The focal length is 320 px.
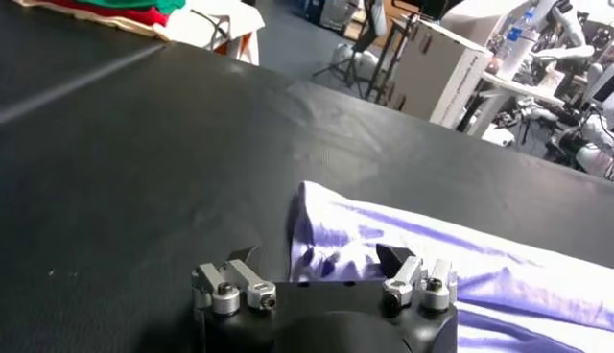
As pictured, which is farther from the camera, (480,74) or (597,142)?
(597,142)

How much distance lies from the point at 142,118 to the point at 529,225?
0.46 m

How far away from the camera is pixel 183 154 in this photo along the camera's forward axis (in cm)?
29.8

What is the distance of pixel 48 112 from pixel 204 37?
405 mm

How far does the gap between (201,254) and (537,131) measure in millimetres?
4730

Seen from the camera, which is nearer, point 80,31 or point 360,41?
point 80,31

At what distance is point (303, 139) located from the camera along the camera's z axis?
1.275 ft

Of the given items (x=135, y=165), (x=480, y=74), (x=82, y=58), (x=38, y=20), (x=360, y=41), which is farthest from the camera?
(x=360, y=41)

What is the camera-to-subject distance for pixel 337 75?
3635 millimetres

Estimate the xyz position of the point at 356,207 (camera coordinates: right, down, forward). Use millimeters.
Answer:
(43, 27, 281)

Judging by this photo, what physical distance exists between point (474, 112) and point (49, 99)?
2468mm

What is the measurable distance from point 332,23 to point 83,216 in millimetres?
6207

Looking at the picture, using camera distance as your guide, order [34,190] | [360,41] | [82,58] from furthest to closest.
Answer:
[360,41] → [82,58] → [34,190]

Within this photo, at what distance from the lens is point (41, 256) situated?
0.18 m

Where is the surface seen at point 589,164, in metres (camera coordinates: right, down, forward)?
(1.547, -0.071, 1.712)

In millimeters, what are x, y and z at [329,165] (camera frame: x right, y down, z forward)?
(25, -14, 357)

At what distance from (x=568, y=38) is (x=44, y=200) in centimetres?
317.4

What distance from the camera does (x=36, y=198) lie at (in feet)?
0.70

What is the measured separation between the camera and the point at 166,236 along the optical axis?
21.9 cm

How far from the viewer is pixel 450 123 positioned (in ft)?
4.28

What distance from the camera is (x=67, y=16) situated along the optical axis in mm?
485

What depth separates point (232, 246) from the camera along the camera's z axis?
230 mm
